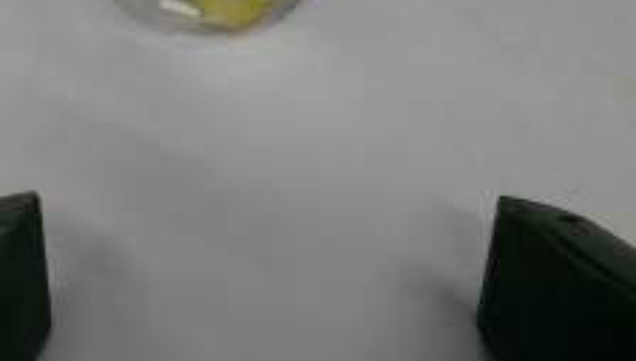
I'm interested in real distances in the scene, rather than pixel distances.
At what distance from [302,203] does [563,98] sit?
0.199 ft

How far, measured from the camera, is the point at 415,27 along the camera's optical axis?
0.466ft

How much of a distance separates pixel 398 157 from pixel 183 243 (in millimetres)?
45

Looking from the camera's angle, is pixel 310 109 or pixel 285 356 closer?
pixel 285 356

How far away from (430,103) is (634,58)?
0.157 feet

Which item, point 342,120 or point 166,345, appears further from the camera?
point 342,120

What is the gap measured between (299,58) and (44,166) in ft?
0.187

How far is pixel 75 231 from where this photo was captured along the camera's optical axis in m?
0.104

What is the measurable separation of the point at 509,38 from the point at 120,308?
0.101 metres

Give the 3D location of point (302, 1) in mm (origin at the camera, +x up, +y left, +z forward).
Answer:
(40, 4, 141)

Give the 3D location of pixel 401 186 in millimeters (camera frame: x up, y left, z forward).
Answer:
(-1, -15, 120)

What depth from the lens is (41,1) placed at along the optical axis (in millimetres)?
131

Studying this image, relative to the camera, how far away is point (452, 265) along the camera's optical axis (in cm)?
11.3

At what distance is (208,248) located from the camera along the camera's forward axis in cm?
10.7

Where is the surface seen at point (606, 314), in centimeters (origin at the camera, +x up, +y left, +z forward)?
(-1.5, -3.1, 7.3)

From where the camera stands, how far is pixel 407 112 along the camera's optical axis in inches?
5.08

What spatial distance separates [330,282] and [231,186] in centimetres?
2.5

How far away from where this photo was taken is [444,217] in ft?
0.386

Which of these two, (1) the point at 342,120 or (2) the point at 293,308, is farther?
(1) the point at 342,120

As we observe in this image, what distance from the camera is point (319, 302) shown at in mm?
105

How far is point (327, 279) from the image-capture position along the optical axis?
0.107 m
